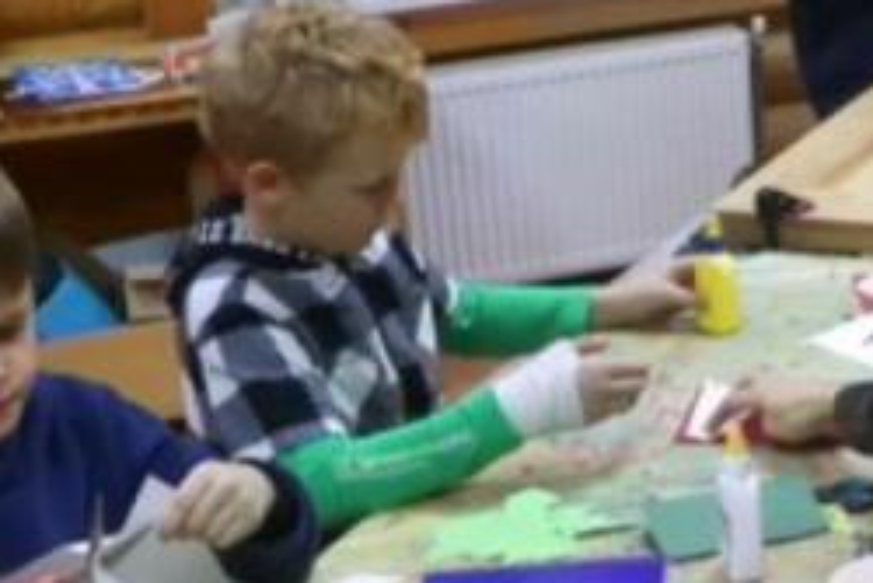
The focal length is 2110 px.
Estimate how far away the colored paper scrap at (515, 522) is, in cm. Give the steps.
Opposite edges: (433, 536), (626, 524)
True span ≈ 17.6 cm
Apparent span = sqrt((626 - 433)^2 + (536 - 524)^2) = 193 px
Depth = focal length * true span / apparent span = 2110 * 17.6 / 193 = 192.4 cm
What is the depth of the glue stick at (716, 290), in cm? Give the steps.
Opposite edges: (713, 254), (721, 337)
True span ≈ 9.5 cm
Apparent span = sqrt((721 - 713)^2 + (337 - 254)^2) = 83 px
Depth = focal length * true span / apparent span = 2110 * 9.5 / 83 = 241.5 cm
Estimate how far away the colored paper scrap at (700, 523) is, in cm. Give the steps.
Opposite edges: (643, 530), (819, 502)
True span ≈ 16.0 cm
Apparent span = sqrt((819 - 643)^2 + (530 - 502)^2) = 178 px
Depth = focal length * true span / apparent span = 2110 * 16.0 / 178 = 189.7 cm
